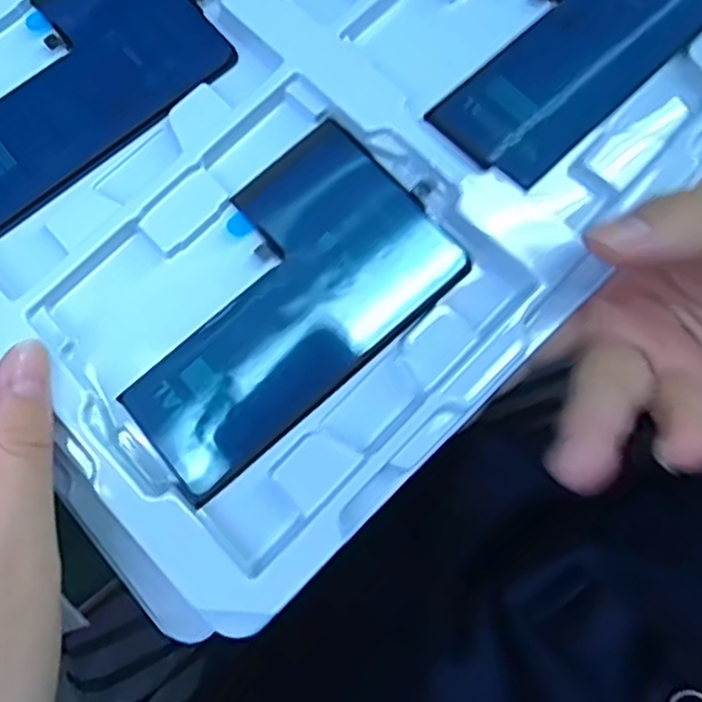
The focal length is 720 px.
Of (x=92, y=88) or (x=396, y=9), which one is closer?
(x=92, y=88)

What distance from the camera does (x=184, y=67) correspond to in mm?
226

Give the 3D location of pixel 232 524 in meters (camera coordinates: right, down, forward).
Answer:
(-0.036, 0.048, 0.219)

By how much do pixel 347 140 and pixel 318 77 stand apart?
0.022 metres

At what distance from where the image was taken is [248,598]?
207mm

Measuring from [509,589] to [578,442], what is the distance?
82mm

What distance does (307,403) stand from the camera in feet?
0.744

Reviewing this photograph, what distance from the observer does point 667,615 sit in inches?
10.32

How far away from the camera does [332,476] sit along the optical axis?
0.722ft

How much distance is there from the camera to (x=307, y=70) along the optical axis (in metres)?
0.225

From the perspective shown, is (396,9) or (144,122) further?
(396,9)

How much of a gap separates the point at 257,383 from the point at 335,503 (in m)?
0.039

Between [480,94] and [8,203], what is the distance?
15.7 centimetres

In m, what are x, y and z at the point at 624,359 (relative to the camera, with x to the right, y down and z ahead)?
(0.078, -0.001, 0.246)

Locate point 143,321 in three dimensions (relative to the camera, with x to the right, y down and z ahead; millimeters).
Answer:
(-65, -9, 221)

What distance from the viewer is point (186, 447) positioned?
0.703ft

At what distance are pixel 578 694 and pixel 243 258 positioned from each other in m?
0.156

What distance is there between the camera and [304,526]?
0.217 m

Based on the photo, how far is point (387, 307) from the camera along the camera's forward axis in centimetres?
23.0
